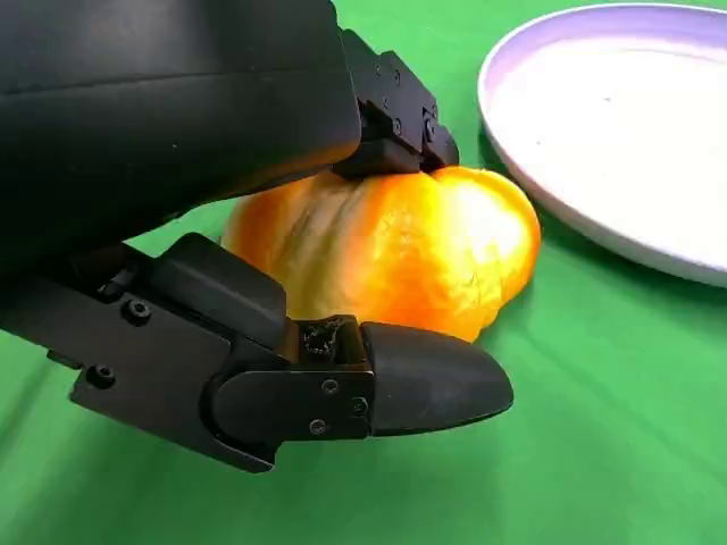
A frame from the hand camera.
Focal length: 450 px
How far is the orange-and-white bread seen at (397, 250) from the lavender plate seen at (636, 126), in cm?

16.9 centimetres

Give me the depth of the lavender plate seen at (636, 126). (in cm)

21.6 centimetres

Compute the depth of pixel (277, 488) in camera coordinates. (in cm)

12.4 centimetres

